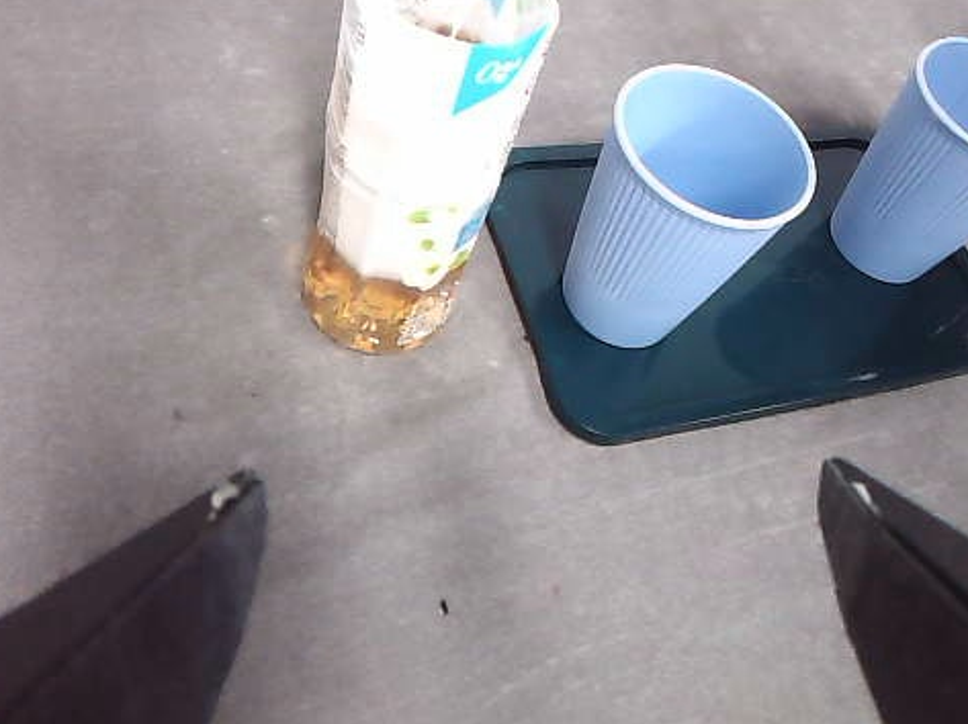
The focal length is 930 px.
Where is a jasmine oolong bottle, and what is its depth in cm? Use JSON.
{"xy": [426, 105], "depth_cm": 26.7}
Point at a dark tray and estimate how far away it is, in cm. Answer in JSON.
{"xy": [774, 340], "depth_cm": 44.4}
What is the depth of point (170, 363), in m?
0.360
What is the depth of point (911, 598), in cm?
9.6
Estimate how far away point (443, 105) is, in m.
0.267
